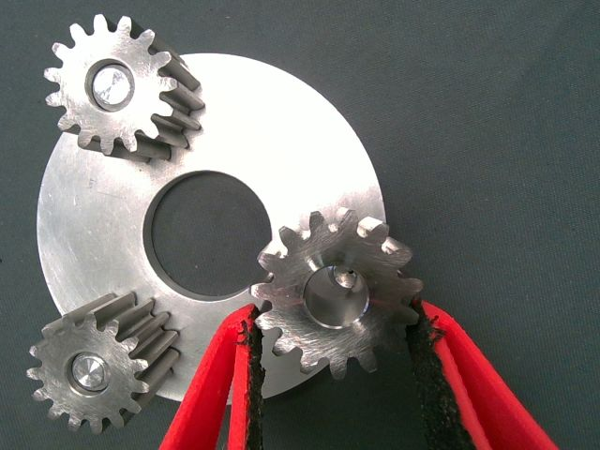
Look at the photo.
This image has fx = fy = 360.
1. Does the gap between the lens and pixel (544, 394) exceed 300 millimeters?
no
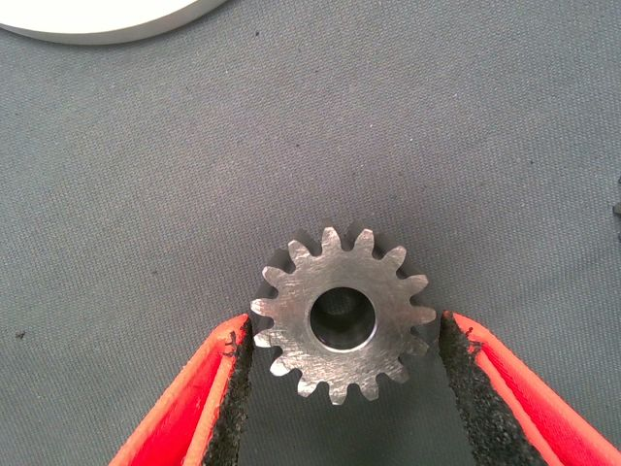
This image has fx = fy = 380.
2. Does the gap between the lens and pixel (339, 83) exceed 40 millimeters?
yes
